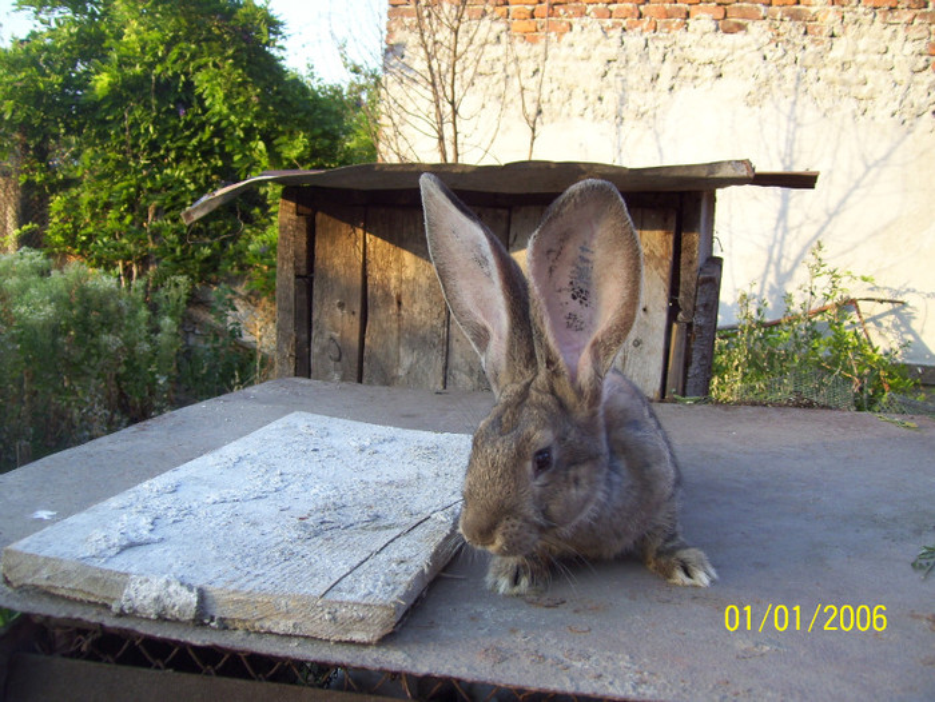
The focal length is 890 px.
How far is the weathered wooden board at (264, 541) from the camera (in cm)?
67.0
